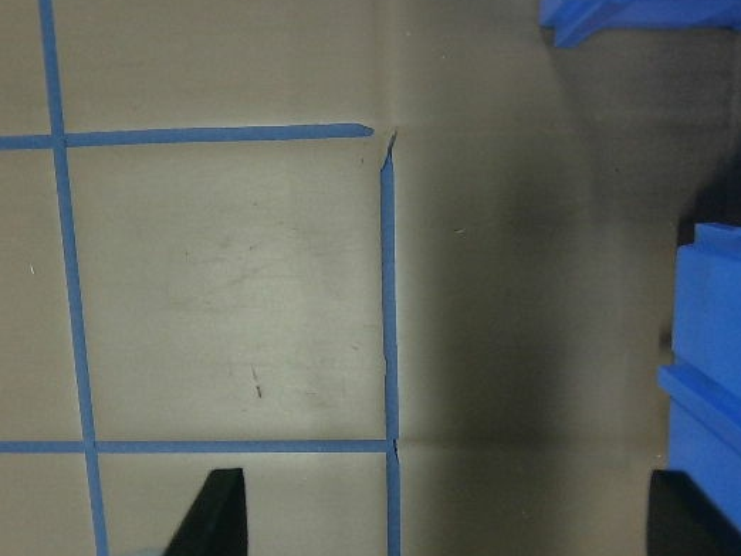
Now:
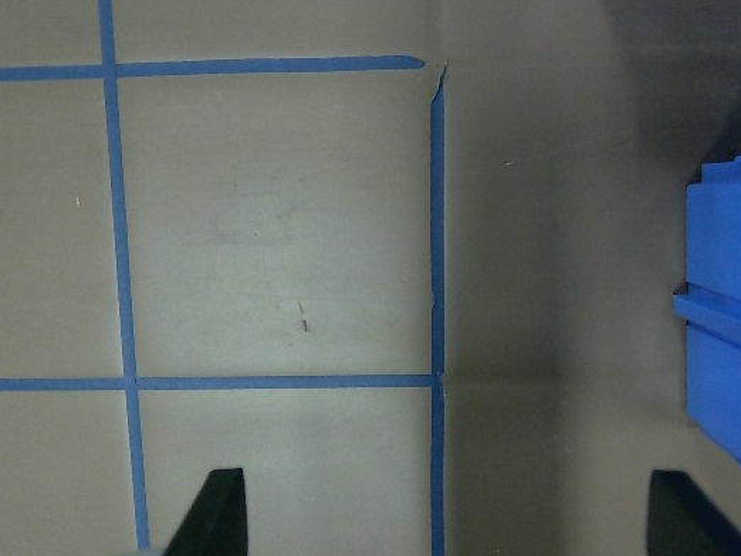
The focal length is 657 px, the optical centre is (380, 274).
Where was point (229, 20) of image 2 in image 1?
[175, 89]
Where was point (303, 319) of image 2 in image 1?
[256, 386]
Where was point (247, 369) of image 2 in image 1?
[203, 434]
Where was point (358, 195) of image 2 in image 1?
[309, 263]
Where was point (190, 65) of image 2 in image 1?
[139, 135]
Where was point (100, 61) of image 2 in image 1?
[49, 131]
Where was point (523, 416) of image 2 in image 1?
[479, 482]
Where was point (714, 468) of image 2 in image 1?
hidden
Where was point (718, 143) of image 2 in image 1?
[677, 211]
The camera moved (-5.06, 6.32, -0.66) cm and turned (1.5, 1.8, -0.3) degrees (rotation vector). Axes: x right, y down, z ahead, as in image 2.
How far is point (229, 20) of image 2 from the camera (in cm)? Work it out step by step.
Match in image 1: (175, 89)
Lens distortion: small
With the camera's turn undone = (175, 89) rotated by (-1.5, -1.8, 0.3) degrees = (155, 105)
Disparity in y = 105 - 20 = 85 px
Pixels from centre = 105 - 274 = -169 px
Depth = (focal length × move down - pixels from centre × move ahead) / disparity = (657 × 6.32 - (-169) × (-0.66)) / 85 = (4152.24 - 111.54) / 85 = 4040.7 / 85 = 47.5 cm
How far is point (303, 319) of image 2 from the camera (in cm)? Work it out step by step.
Match in image 1: (256, 386)
Lens distortion: small
With the camera's turn undone = (256, 386) rotated by (-1.5, -1.8, 0.3) degrees = (233, 404)
Disparity in y = 404 - 319 = 85 px
Pixels from centre = 404 - 274 = 130 px
Depth = (focal length × move down - pixels from centre × move ahead) / disparity = (657 × 6.32 - 130 × (-0.66)) / 85 = (4152.24 - (-85.8)) / 85 = 4238.04 / 85 = 49.9 cm
